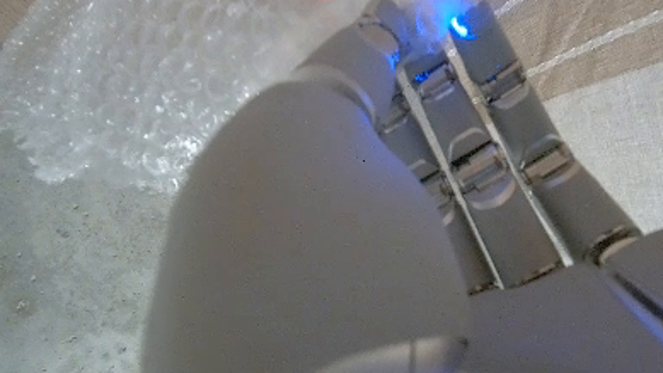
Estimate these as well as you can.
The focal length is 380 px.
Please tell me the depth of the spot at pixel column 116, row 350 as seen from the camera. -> 741 mm
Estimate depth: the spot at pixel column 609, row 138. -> 527 mm
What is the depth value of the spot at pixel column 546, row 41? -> 555 mm
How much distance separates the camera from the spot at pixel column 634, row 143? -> 495 mm
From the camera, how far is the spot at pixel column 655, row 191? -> 496 mm
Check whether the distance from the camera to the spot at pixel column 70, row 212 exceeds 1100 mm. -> no
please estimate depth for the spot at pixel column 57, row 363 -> 726 mm
